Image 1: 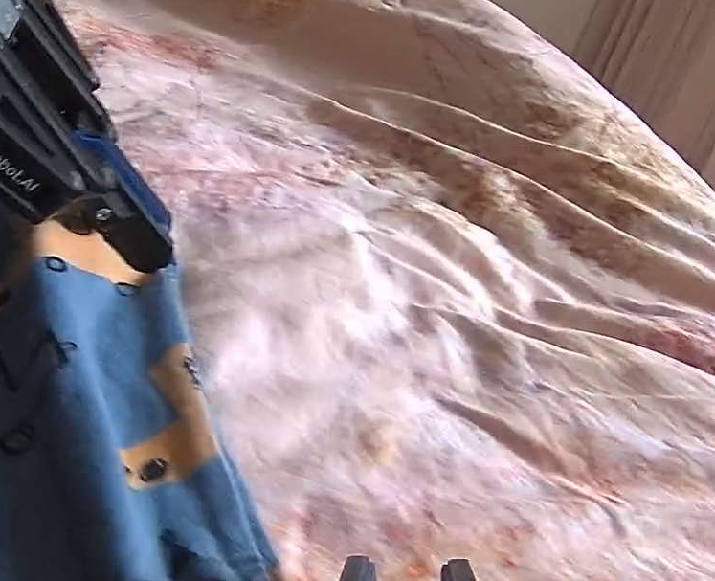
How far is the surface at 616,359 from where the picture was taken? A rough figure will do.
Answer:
11 in.
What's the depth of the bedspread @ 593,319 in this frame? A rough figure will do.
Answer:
13 in.
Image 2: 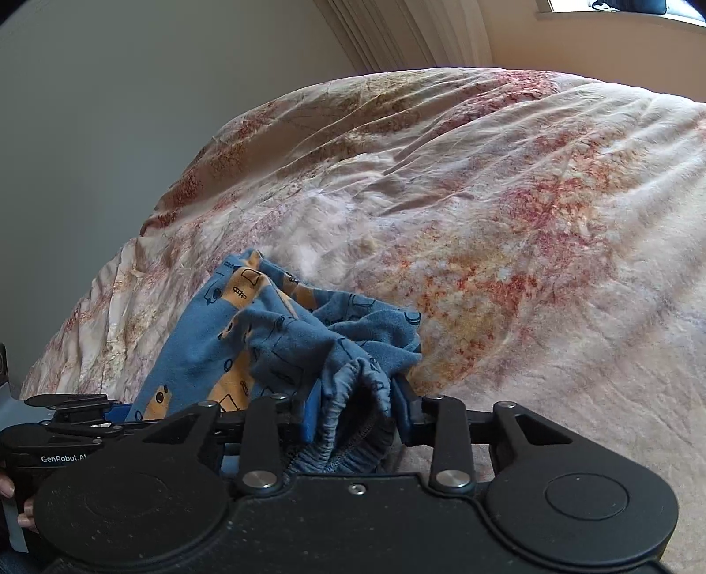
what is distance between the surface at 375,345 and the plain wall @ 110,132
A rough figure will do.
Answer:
77 in.
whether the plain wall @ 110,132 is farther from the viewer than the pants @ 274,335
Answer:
Yes.
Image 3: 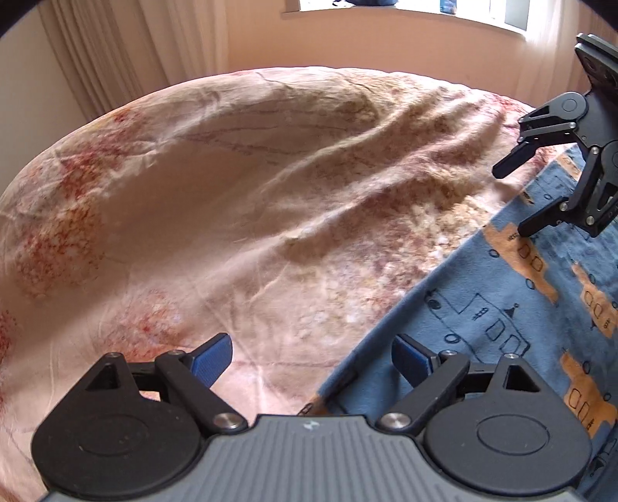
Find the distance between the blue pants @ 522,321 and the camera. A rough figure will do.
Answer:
6 in.
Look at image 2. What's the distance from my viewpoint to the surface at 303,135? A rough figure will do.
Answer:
20 in.
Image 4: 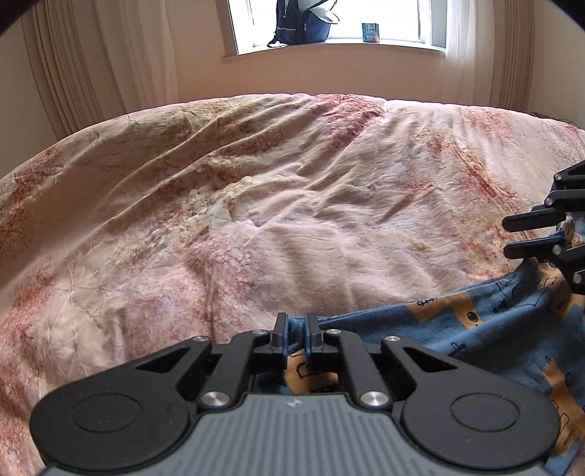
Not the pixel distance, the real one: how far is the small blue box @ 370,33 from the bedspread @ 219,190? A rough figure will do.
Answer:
63 in.
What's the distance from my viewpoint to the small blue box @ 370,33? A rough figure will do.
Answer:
45 in.
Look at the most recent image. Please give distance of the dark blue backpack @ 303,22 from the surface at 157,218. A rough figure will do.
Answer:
61 in.
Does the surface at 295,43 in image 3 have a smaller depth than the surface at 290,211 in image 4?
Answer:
No.
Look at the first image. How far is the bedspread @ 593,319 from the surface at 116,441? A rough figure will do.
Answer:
9 in.
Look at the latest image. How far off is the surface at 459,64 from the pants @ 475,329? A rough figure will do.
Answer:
67 in.
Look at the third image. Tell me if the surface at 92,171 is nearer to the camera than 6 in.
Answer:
No.
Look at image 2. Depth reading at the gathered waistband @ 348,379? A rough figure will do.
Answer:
5 in.
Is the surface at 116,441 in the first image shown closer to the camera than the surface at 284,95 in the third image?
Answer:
Yes.
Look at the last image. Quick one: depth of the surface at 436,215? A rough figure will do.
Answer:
9 in.
